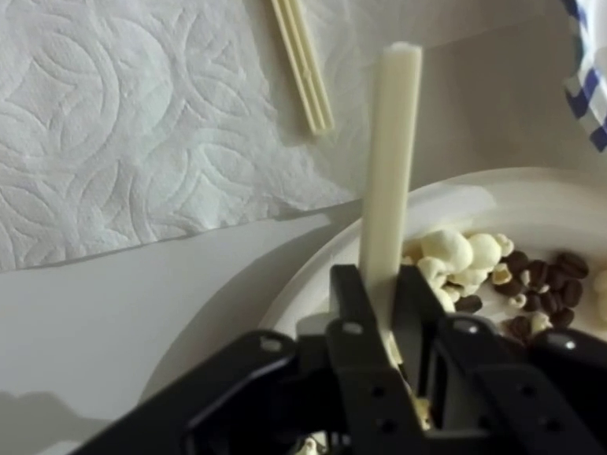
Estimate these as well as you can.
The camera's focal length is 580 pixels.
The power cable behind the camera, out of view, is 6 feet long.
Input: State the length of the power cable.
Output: 6 feet
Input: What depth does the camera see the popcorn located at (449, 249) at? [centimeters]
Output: 21 centimeters
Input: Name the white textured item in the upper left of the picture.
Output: An embossed paper towel
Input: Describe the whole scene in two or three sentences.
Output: A black gripper holds a pale, flat-sided stick over a white bowl containing popcorn and dark brown coffee-bean-like pieces. A white embossed paper towel lies on the pale surface to the left, with another pale stick on it near the top. Part of a blue and white checkered item shows at the upper right.
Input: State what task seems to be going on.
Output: Handling food in a bowl with chopstick-like sticks
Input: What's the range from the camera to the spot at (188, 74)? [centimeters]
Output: 21 centimeters
